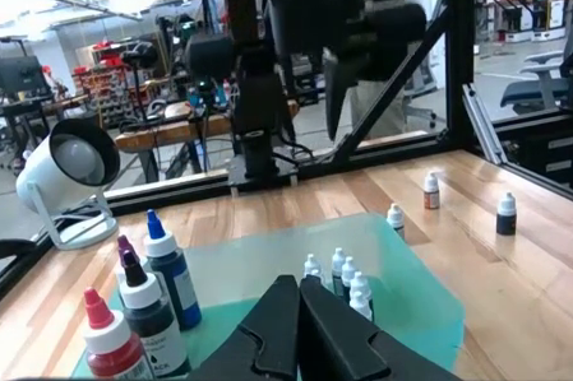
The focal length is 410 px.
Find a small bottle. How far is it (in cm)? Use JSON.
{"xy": [507, 208], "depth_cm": 45.6}
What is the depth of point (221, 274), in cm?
44.6
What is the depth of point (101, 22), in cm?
404.3
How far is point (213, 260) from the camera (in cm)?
45.2
